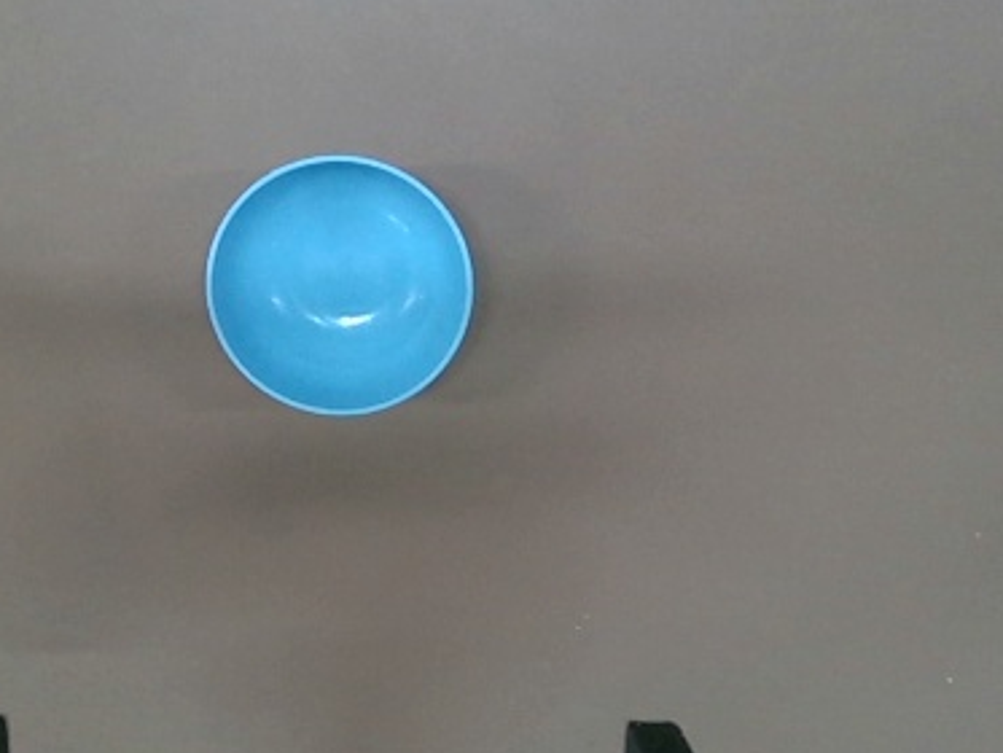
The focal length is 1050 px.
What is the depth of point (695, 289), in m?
0.57
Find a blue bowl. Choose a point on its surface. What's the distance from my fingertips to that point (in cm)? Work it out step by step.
Where the fingertips would meet: at (322, 744), depth ≈ 16.4 cm
Blue bowl: at (340, 272), depth ≈ 56.2 cm
Forward = object depth - fingertip depth = 56.2 - 16.4 = 39.8 cm
Right of the fingertips ≈ -1.5 cm
Down from the fingertips ≈ -10.4 cm
Straight-line distance = sqrt(forward^2 + right^2 + down^2) = sqrt(39.8^2 + (-1.5)^2 + (-10.4)^2) = 41.2 cm
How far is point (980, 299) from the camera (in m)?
0.56
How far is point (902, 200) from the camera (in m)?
0.55
